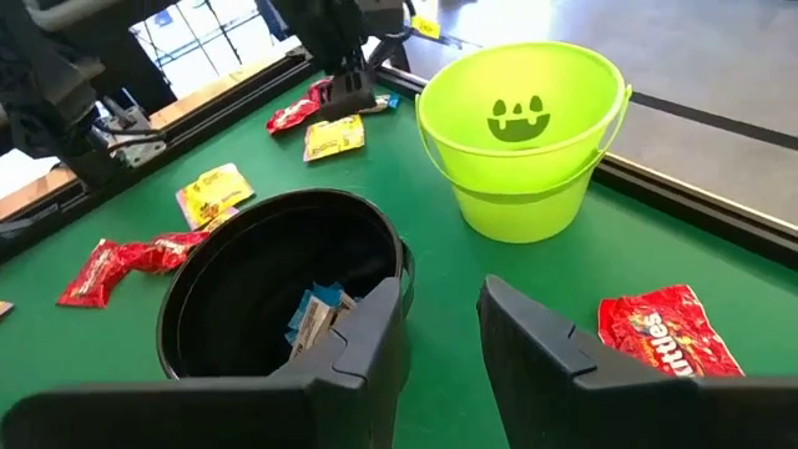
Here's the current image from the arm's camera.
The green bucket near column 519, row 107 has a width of 5.7 in.
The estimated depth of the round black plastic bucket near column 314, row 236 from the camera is 12.0 in.
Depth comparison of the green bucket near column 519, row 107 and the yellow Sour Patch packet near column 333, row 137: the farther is the yellow Sour Patch packet.
